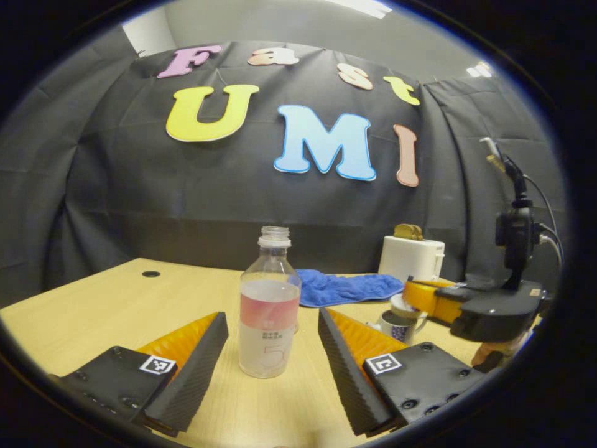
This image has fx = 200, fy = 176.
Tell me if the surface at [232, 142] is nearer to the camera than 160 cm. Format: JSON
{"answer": true}

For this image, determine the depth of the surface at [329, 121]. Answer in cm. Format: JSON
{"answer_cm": 70.3}

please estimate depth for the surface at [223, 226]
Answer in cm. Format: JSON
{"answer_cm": 64.5}

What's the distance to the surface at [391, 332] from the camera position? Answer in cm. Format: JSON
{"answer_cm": 22.0}

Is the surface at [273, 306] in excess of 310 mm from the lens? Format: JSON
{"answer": false}

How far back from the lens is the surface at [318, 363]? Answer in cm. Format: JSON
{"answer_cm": 22.4}

